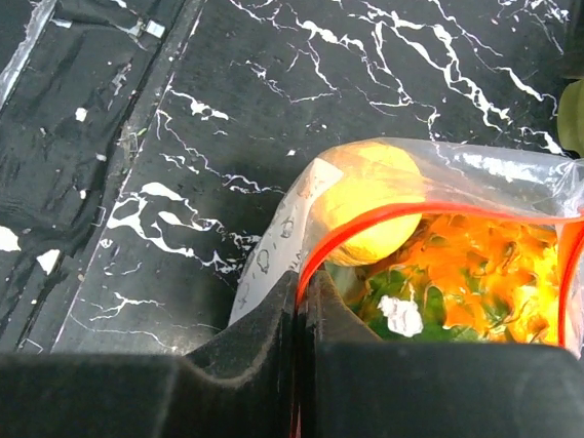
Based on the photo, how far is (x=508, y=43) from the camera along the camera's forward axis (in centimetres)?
40.7

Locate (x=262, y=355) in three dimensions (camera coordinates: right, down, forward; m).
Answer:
(-0.005, 0.023, 0.077)

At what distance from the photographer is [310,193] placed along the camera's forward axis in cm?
18.4

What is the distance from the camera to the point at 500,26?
0.40 meters

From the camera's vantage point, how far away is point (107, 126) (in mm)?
300

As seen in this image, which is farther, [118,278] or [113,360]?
[118,278]

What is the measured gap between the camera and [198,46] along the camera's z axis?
315 millimetres

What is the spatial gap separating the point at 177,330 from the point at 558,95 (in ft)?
1.37

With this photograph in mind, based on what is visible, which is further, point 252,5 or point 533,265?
point 252,5

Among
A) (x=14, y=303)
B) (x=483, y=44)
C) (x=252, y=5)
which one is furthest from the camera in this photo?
(x=483, y=44)

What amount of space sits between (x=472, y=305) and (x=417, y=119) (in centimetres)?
23.8

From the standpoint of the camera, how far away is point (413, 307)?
0.18 meters

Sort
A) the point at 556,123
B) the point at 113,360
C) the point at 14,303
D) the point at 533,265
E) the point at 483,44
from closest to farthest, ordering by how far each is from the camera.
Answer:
the point at 113,360
the point at 533,265
the point at 14,303
the point at 483,44
the point at 556,123

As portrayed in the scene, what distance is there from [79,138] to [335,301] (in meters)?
0.24

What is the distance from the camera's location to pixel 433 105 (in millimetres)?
379

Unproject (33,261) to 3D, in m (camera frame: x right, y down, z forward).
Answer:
(-0.159, 0.026, 0.286)

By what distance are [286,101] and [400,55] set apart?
111 millimetres

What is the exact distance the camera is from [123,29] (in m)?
0.30

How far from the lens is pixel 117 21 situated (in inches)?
11.80

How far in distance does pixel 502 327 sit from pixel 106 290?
0.789 ft

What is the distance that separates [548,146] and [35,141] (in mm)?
436

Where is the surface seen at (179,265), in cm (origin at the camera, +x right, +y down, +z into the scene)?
(-7.7, 3.2, 31.1)
